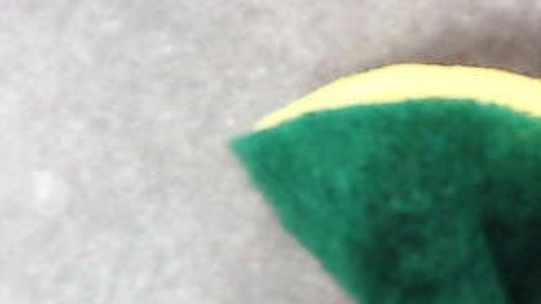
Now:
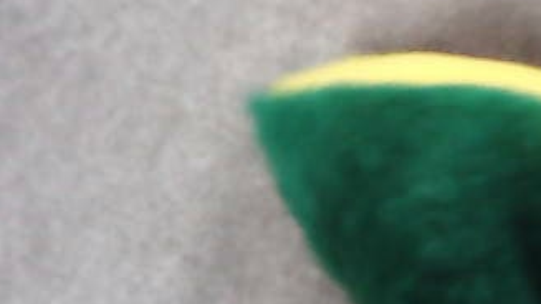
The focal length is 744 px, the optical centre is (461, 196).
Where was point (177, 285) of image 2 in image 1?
[86, 152]
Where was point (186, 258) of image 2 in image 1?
[94, 126]
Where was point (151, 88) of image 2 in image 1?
out of view
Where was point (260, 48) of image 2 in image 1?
out of view
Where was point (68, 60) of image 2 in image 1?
out of view
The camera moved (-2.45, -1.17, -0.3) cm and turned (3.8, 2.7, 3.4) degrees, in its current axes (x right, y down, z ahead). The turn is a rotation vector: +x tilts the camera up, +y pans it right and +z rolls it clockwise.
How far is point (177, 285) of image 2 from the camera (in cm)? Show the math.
Same point in image 1: (86, 152)
Lens distortion: small
Without the rotation = (86, 152) rotated by (-3.8, -2.7, -3.4) degrees = (41, 225)
Parallax in x = 41 - 177 = -136 px
Pixels from centre = 41 - 461 = -420 px
Depth = (focal length * move right - pixels from centre * move ahead) / parallax = (744 * (-2.45) - (-420) * (-0.3)) / (-136) = (-1822.8 - 126) / (-136) = -1948.8 / (-136) = 14.3 cm
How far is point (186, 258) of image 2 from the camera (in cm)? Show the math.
Same point in image 1: (94, 126)
Lens distortion: small
Without the rotation = (94, 126) rotated by (-3.8, -2.7, -3.4) degrees = (48, 198)
Parallax in x = 48 - 186 = -138 px
Pixels from centre = 48 - 461 = -413 px
Depth = (focal length * move right - pixels from centre * move ahead) / parallax = (744 * (-2.45) - (-413) * (-0.3)) / (-138) = (-1822.8 - 123.9) / (-138) = -1946.7 / (-138) = 14.1 cm
